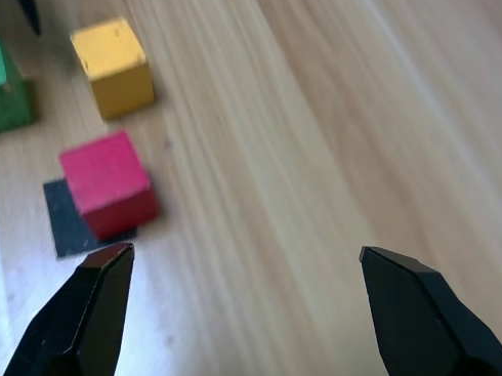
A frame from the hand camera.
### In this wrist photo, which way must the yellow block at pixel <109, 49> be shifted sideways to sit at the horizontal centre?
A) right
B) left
A

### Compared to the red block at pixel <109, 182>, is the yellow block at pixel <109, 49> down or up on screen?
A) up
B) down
A

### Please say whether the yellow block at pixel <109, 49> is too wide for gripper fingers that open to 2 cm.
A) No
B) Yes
B

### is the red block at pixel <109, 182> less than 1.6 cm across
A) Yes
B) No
B

